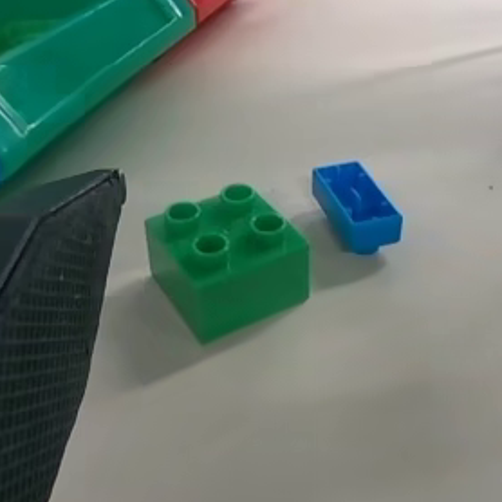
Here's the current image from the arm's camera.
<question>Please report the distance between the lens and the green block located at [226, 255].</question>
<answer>~0.170 m.</answer>
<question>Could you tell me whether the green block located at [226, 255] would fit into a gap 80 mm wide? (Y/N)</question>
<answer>Y.</answer>
